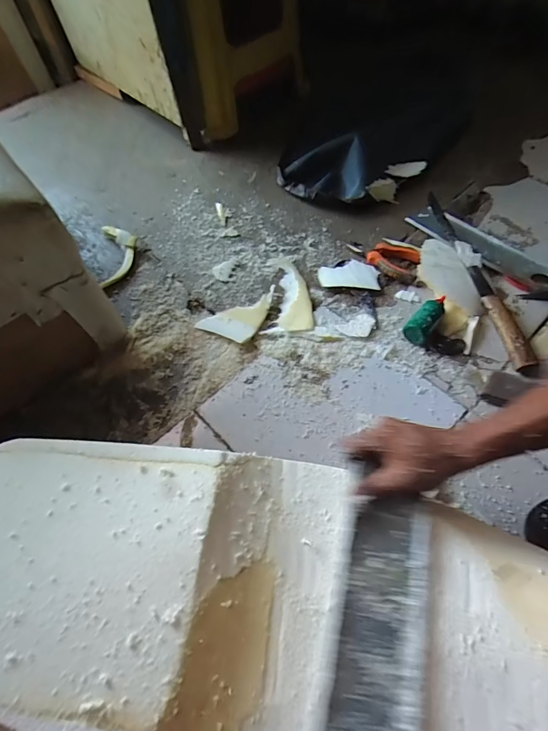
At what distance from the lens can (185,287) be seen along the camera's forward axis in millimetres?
705

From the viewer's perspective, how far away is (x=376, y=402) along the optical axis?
1.860 ft

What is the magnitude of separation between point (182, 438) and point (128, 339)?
0.694 ft

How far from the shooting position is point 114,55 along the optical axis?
0.890 meters

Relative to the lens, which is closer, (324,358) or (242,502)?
(242,502)

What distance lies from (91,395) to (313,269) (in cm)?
45.7

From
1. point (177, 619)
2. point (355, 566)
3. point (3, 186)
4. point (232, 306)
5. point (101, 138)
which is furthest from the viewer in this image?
point (101, 138)

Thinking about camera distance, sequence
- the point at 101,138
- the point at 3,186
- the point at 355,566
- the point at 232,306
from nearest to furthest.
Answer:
1. the point at 355,566
2. the point at 3,186
3. the point at 232,306
4. the point at 101,138

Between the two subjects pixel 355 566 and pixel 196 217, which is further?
pixel 196 217

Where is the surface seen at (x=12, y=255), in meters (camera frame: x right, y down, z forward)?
(-0.308, -0.129, 0.435)

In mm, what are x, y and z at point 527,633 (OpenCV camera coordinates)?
(219, 231, 319)

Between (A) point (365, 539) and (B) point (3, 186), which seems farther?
(B) point (3, 186)

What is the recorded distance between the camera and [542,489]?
1.611 ft

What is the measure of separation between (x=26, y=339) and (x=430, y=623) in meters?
0.622

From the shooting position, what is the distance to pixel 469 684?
0.311 m

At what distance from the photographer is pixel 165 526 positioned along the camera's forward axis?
344mm

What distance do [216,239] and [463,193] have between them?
0.561 meters

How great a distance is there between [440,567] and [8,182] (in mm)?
609

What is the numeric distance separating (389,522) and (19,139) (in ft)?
4.064

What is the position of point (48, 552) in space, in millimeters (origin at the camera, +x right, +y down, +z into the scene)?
(-199, 165, 327)

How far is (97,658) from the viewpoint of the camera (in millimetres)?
296

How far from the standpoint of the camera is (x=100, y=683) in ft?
0.947

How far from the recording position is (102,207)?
0.820 m
